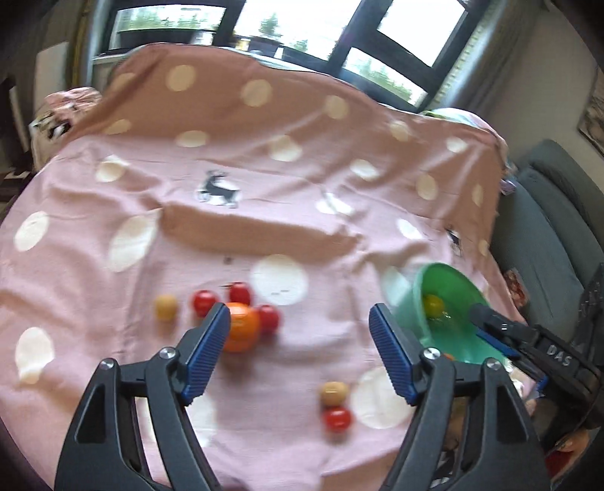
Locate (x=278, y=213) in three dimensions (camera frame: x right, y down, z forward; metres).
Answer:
(-0.035, -0.047, 0.330)

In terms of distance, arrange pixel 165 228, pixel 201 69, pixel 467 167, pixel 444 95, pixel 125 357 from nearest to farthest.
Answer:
pixel 125 357, pixel 165 228, pixel 201 69, pixel 467 167, pixel 444 95

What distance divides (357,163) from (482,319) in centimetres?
46.0

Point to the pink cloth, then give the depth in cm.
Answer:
(264, 170), 41.0 cm

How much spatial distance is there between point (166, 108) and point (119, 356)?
0.498m

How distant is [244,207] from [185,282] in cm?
14.7

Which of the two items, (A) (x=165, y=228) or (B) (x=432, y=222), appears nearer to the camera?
(A) (x=165, y=228)

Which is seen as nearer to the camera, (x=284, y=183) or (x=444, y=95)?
(x=284, y=183)

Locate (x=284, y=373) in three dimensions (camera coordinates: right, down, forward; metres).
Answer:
(-0.018, 0.122, 0.200)

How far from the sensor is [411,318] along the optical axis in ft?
0.724

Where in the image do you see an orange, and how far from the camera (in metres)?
[242, 329], 0.182 metres

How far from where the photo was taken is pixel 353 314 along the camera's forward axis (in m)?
0.260

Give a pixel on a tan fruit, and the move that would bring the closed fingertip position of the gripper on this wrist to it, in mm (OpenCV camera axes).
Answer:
(166, 307), offset (-125, 21, 51)

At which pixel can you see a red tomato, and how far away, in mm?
(337, 419), 163 mm

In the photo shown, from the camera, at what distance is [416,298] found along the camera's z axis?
0.729 feet

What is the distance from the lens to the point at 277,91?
446 mm

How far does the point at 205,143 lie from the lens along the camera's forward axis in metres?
0.406

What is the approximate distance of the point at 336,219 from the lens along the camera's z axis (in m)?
0.343

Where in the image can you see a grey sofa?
(547, 234)

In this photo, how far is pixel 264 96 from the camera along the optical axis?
442 millimetres

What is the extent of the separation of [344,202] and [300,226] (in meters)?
0.152

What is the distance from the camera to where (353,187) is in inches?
18.80
